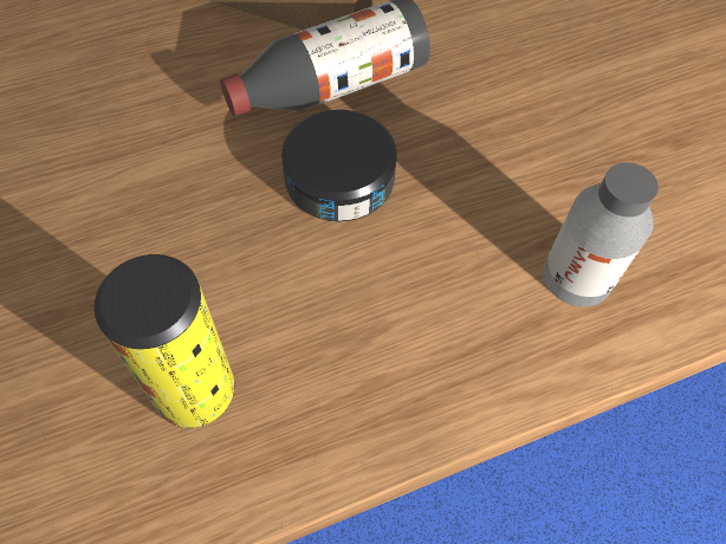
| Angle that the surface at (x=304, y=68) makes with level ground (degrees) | 40 |
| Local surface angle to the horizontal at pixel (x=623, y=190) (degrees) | 0 |
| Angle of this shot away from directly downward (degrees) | 30 |
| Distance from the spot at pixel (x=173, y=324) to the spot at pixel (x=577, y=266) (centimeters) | 26 |
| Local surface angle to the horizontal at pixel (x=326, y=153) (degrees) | 0 |
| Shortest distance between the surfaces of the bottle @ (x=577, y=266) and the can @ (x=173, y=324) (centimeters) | 23 |
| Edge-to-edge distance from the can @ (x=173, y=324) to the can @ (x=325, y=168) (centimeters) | 13 |
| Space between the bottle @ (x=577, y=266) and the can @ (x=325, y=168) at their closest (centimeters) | 12 |
